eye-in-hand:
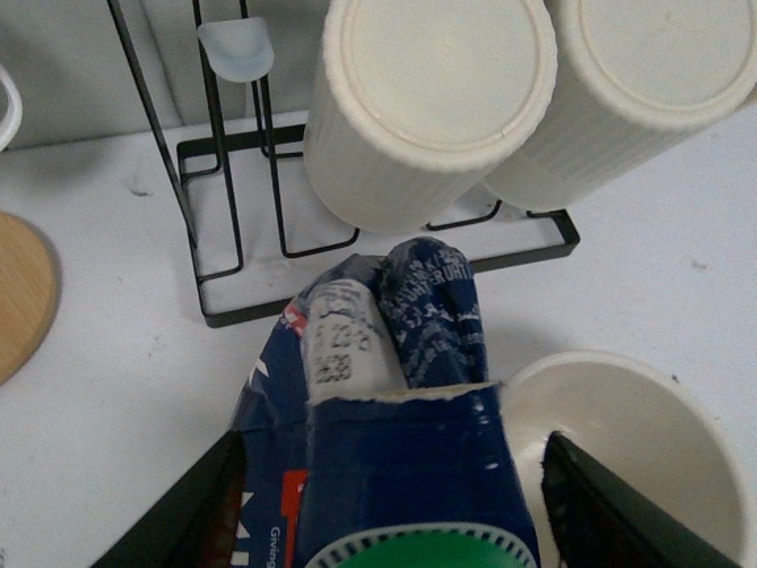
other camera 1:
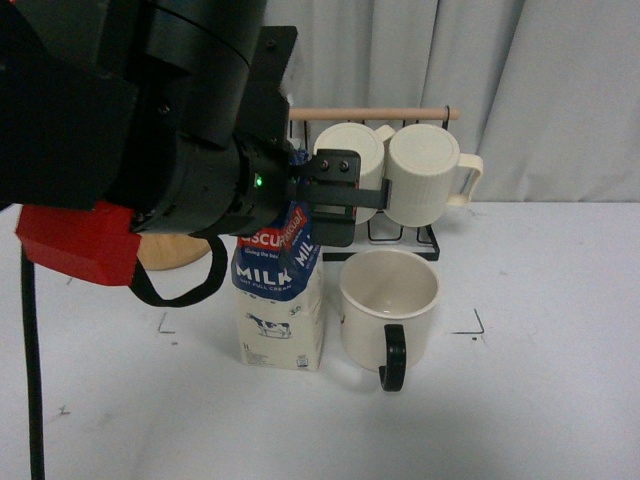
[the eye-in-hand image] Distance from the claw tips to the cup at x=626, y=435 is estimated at 170 millimeters.
